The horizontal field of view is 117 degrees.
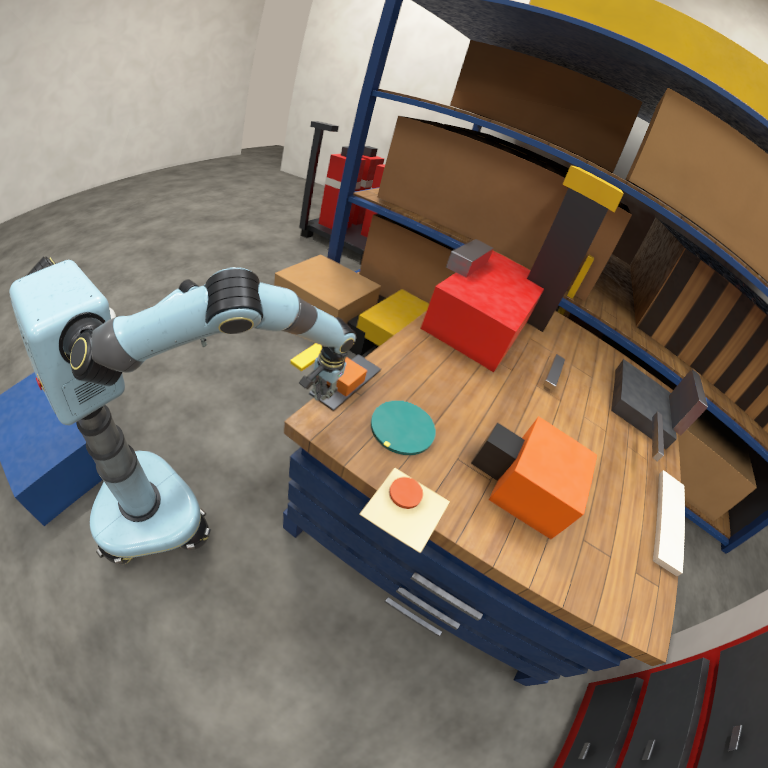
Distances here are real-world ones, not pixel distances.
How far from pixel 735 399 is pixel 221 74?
8.194m

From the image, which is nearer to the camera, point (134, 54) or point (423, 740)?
point (423, 740)

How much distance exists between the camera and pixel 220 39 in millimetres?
4070

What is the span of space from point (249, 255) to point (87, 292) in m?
2.935

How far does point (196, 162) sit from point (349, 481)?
7053mm

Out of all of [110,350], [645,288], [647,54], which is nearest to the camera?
[110,350]

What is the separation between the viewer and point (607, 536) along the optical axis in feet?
3.264

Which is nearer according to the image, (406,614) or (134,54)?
(406,614)

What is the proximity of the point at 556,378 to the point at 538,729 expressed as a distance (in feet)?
5.403

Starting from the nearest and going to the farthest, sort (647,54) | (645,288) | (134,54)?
(647,54) < (645,288) < (134,54)

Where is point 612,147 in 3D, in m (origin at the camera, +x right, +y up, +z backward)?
(1.649, 1.707, -1.993)

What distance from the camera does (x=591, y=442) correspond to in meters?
1.292

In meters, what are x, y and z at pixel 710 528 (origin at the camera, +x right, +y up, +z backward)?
(2.605, -1.153, -2.050)

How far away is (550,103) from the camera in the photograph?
2056mm

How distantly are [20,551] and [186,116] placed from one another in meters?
6.723

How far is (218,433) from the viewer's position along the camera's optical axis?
75.20 inches

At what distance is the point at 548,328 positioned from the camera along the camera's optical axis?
1.843m

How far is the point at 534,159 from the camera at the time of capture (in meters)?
2.165

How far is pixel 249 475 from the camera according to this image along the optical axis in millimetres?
1787

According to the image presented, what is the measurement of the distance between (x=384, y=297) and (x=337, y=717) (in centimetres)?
273.3

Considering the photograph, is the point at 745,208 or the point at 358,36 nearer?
the point at 745,208

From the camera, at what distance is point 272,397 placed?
218.3 centimetres

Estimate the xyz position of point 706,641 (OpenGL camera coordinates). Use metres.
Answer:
(1.780, -1.421, -1.175)
